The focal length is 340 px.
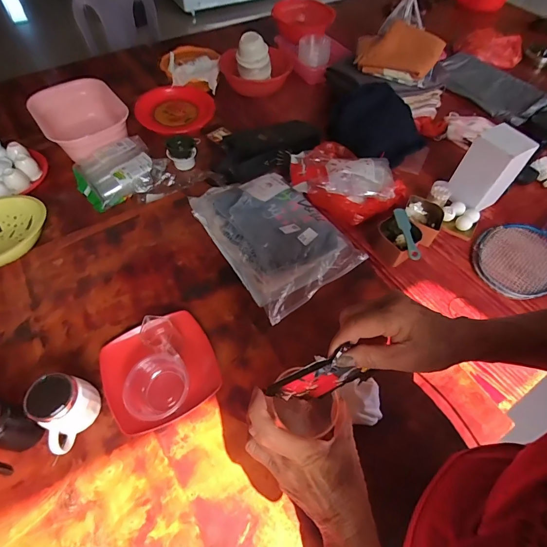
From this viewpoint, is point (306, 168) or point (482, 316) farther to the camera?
point (306, 168)

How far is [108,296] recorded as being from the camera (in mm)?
766

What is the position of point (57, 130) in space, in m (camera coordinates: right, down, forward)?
(-0.660, -0.438, 1.050)

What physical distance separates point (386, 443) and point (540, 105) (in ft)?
4.115

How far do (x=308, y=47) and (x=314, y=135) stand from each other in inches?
15.88

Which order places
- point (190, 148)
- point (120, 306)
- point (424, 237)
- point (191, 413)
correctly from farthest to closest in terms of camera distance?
1. point (190, 148)
2. point (424, 237)
3. point (120, 306)
4. point (191, 413)

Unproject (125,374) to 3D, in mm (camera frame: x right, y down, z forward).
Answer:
(-284, 194, 659)

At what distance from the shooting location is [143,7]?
5.106 feet

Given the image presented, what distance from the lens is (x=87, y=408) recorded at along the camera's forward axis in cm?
59.4

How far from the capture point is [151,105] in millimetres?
1163

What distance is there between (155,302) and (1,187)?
0.588m

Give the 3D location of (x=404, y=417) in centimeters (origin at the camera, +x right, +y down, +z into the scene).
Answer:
(24.5, 27.1, 64.5)

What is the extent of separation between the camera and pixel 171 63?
1.214 meters

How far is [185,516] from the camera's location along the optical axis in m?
0.560

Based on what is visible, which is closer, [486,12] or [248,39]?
[248,39]

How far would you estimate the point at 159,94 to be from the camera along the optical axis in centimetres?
116.5

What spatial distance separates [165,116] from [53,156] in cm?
36.0

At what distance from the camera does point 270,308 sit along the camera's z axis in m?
0.726

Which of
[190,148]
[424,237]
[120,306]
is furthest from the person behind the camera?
[190,148]

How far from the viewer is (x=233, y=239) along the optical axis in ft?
2.650

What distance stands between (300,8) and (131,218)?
3.869 feet

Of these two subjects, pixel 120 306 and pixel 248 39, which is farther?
pixel 248 39

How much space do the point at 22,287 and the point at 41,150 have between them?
53.1cm
